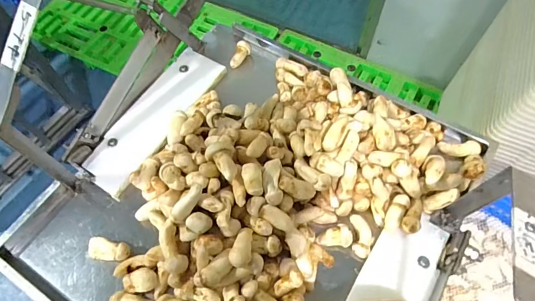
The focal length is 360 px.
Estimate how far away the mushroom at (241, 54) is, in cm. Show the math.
Edges: (245, 41), (234, 68)
Physical size ≈ 6.0 cm
Apparent size = sqrt((245 - 234)^2 + (68 - 41)^2) = 29 px
Distance = focal length * physical size / apparent size = 360 * 6.0 / 29 = 74.5 cm
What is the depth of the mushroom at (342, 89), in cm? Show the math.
Edges: (334, 67), (348, 104)
Physical size ≈ 7.0 cm
Apparent size = sqrt((348 - 334)^2 + (104 - 67)^2) = 40 px
Distance = focal length * physical size / apparent size = 360 * 7.0 / 40 = 63.0 cm
